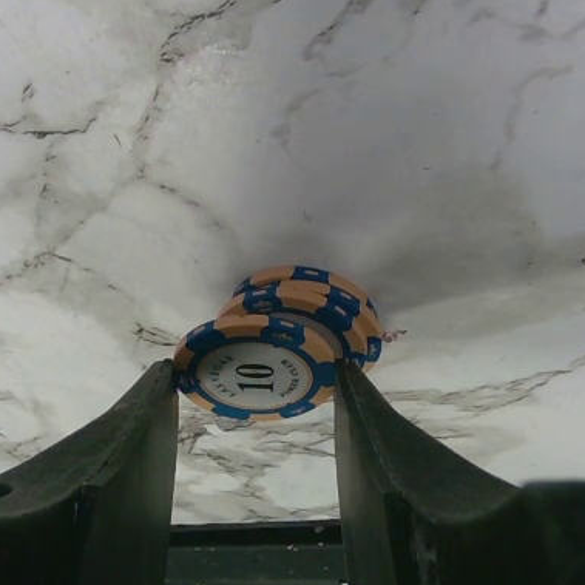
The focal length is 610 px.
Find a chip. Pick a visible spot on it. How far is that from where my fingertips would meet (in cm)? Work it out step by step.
Where the fingertips would meet: pixel (260, 377), depth ≈ 14.9 cm
Chip: pixel (252, 366), depth ≈ 13.9 cm
Ahead = object depth − fingertip depth = 13.9 − 14.9 = -1.0 cm
Right of the fingertips ≈ -0.1 cm
Down from the fingertips ≈ -0.4 cm
Straight-line distance = √(ahead² + right² + down²) = √((-1.0)² + (-0.1)² + (-0.4)²) = 1.1 cm
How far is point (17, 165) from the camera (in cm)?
14.0
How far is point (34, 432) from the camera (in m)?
0.238
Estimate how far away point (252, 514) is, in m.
0.261
